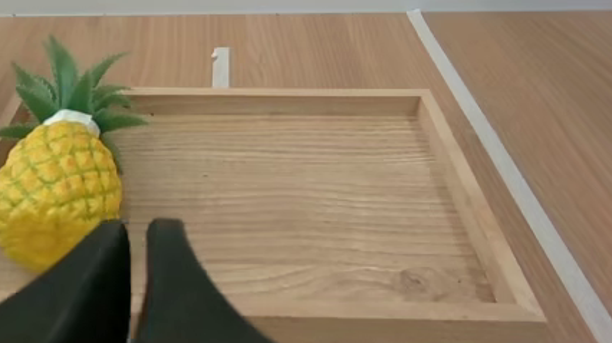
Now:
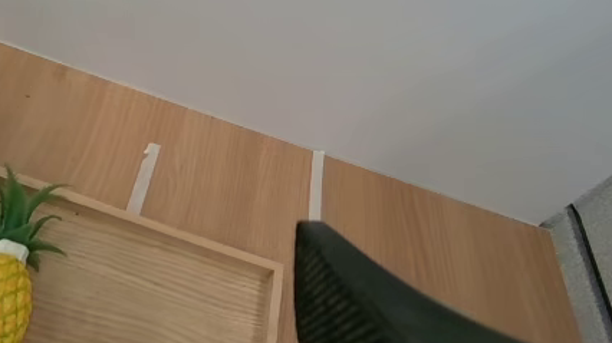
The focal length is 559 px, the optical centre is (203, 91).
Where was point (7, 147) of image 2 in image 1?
hidden
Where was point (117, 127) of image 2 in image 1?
[172, 45]
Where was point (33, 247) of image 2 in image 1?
[104, 125]
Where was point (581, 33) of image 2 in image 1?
out of view
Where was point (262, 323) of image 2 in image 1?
[434, 157]
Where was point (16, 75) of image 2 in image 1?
[46, 34]
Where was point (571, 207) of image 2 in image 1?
out of view
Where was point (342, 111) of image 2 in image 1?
out of view
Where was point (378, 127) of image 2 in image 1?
out of view
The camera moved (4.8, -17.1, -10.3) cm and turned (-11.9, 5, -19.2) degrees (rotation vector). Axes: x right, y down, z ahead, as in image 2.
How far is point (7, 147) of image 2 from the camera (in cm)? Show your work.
In image 1: hidden, so can't triangulate
Depth by eye ≈ 48.0 cm
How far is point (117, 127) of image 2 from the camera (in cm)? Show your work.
In image 1: (172, 45)
Lens distortion: small
With the camera's turn undone = (172, 45) rotated by (11.9, -5, 19.2) degrees = (159, -91)
Disparity in y = -91 - 127 = -218 px
Pixels from centre = -91 - 91 = -182 px
Depth = (focal length * move down - pixels from centre * move ahead) / disparity = (559 * (-17.1) - (-182) * (-10.3)) / (-218) = (-9558.9 - 1874.6) / (-218) = -11433.5 / (-218) = 52.4 cm
